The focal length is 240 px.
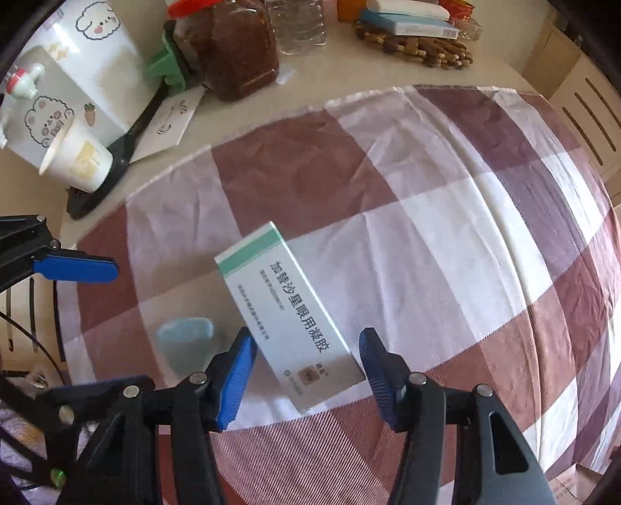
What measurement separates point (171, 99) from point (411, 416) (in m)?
0.352

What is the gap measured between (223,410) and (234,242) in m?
0.108

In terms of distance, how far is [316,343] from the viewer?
10.4 cm

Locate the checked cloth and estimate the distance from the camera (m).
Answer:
(446, 241), 0.134 m

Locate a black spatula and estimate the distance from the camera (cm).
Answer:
[116, 155], 17.9 cm

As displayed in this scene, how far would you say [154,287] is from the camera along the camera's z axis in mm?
154

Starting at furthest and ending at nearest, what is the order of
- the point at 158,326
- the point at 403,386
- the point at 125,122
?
the point at 125,122, the point at 158,326, the point at 403,386

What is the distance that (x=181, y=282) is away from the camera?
15.1cm

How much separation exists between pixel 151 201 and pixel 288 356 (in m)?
0.175

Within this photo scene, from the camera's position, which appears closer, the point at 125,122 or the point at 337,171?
the point at 337,171

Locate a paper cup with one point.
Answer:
(77, 159)

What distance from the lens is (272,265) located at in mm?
113

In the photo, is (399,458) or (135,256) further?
(135,256)

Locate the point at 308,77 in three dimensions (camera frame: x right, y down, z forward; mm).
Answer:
(3, -189, 181)

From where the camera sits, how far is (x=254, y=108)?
178mm

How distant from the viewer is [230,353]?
9.4 centimetres

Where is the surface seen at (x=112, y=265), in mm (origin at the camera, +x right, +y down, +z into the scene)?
(-116, -2, 110)

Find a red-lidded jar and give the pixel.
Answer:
[236,51]

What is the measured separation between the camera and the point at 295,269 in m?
0.111

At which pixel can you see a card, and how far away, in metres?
(167, 124), 0.186 metres

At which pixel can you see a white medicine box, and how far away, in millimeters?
(287, 311), 108 millimeters

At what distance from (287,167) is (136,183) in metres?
0.155

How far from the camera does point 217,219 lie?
157 millimetres
